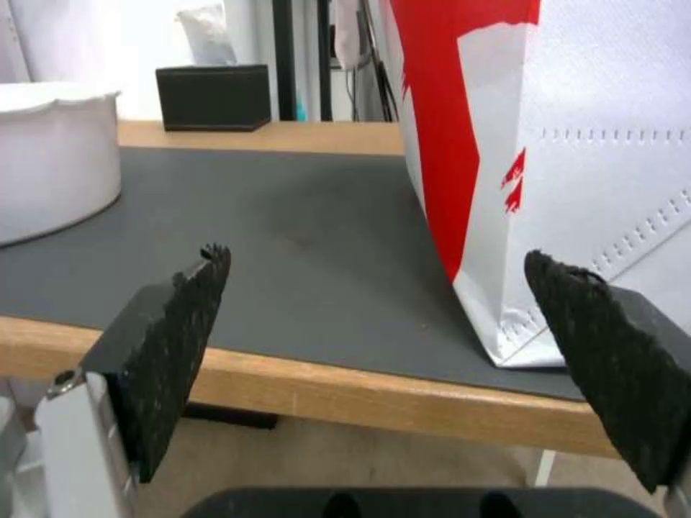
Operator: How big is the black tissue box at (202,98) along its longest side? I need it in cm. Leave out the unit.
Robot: 22.6
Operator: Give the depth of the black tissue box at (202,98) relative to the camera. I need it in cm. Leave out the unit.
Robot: 71.4
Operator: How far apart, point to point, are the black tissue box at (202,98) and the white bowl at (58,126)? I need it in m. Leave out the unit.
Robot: 0.437
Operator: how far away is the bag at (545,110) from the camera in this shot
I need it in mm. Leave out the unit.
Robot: 165
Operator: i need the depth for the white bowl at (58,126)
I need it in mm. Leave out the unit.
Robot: 309
